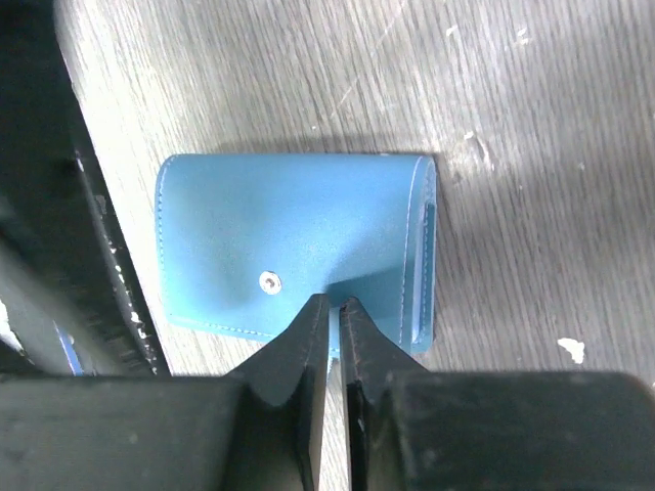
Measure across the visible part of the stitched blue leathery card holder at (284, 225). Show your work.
Actual span ≈ 10.5 cm
Edge pixels: (159, 255), (434, 255)
Span in pixels = 434 - 159 = 275 px
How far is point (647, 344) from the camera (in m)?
0.144
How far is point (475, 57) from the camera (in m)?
0.144
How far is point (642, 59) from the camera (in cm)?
12.8
